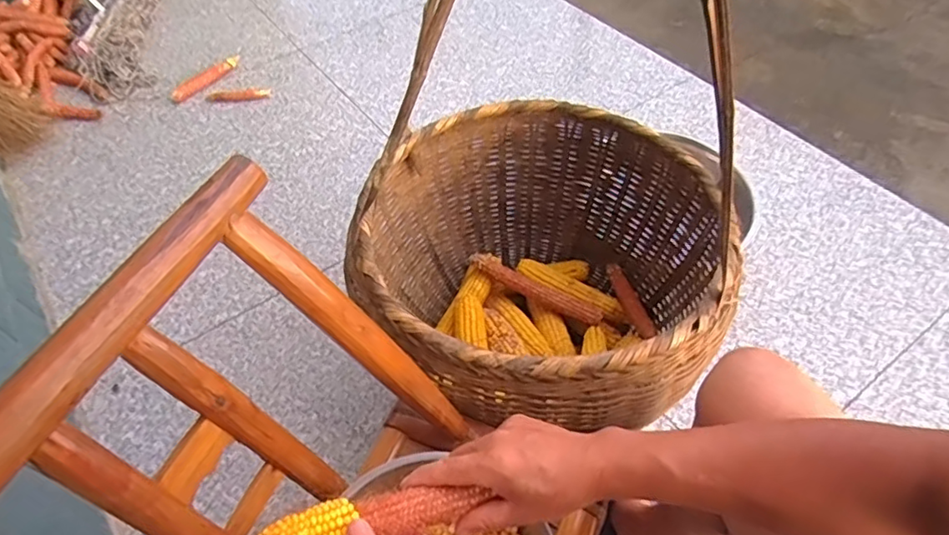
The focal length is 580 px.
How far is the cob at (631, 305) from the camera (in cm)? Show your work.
Edge pixels: (609, 264), (650, 338)
Actual size ≈ 14.8 cm
Apparent size = √((650 - 609)² + (338 - 264)²) = 85 px
Distance from the camera = focal length × actual size / apparent size = 580 × 14.8 / 85 = 101.0 cm
